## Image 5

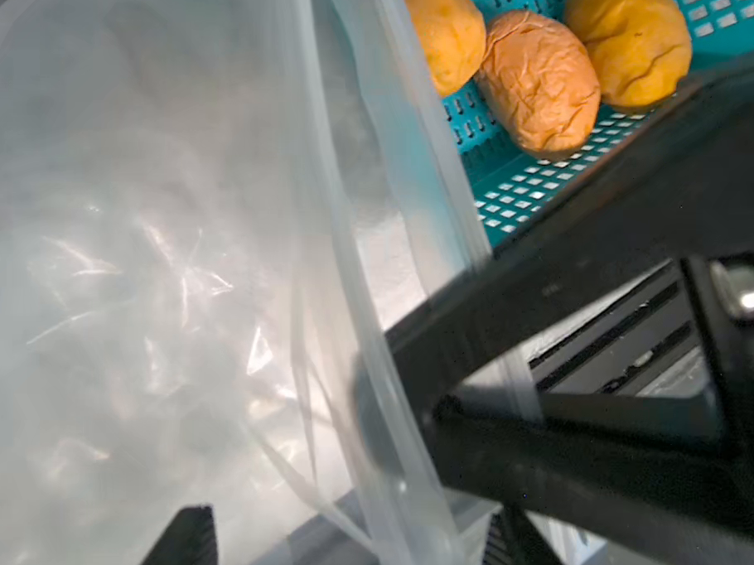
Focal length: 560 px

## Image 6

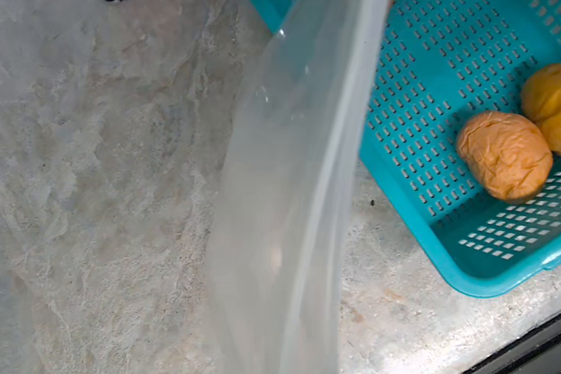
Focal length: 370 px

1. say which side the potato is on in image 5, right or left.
right
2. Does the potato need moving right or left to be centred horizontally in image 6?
left
